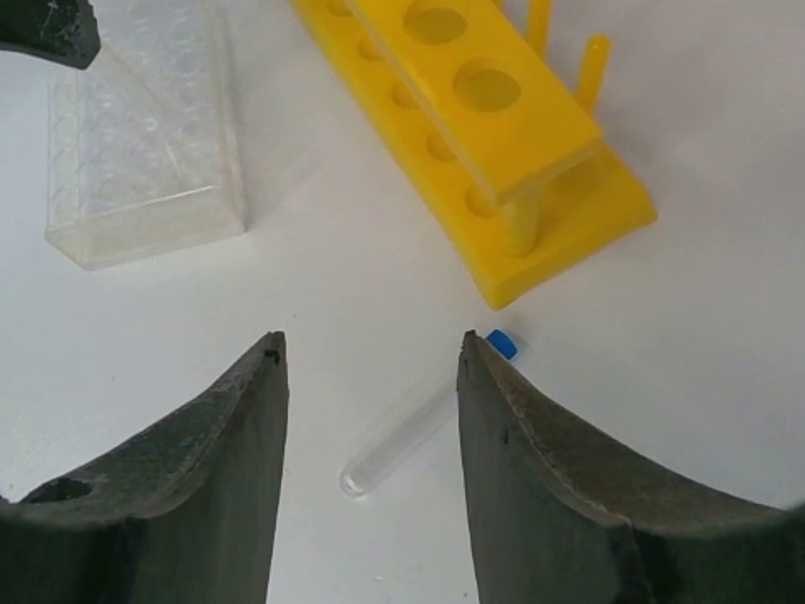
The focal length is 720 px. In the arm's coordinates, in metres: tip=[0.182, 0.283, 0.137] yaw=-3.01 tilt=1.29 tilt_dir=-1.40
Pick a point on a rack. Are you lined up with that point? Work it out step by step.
Rack: at (451, 49)
Where the gripper would land if it went straight down: (427, 446)
Gap right in the picture ≈ 0.018 m
Gap up in the picture ≈ 0.114 m
Picture right, in the arm's axes = (cos(yaw), sin(yaw)) = (cos(-3.01), sin(-3.01)) = (-0.991, -0.131)
Picture up, in the arm's axes = (-sin(yaw), cos(yaw)) = (0.131, -0.991)
Move = gap right × picture right + gap up × picture up = 0.018 × (-0.991, -0.131) + 0.114 × (0.131, -0.991) = (-0.003, -0.115) m
New position = tip + move = (0.182, 0.283) + (-0.003, -0.115) = (0.179, 0.168) m
Distance to move = √((-0.003)² + (-0.115)²) = 0.115 m
Lined up (within 0.02 m)? 0.115 ≥ 0.02, so no
